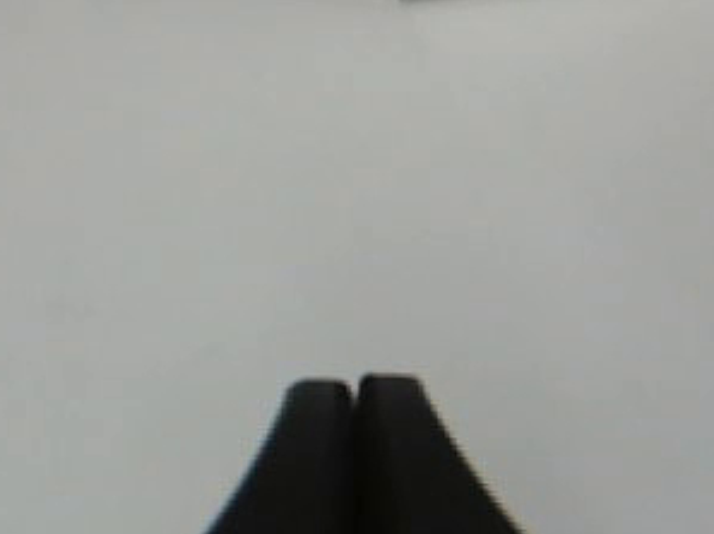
Depth to the spot at (191,364), please. Measure in mm. Roughly is fine. Answer: 408 millimeters
How far back from the lens is the spot at (181,419)? Measure in mm. Roughly is fine. Answer: 396 millimeters
which one closer to camera, the spot at (462,503) or the spot at (217,191)? Answer: the spot at (462,503)
Estimate the distance between the camera and the spot at (49,280). Measure in mm. Roughly is fine. Answer: 434 millimeters
Of the two, the spot at (340,275) and the spot at (323,6), which one is farther back? Answer: the spot at (323,6)
Please estimate how far the spot at (181,419) lies from the spot at (49,280). Measure in mm. Roughly is fine. Answer: 80 millimeters
distance from the spot at (217,191) to the spot at (323,6)? Measure in mm. Roughly is fine. Answer: 113 millimeters
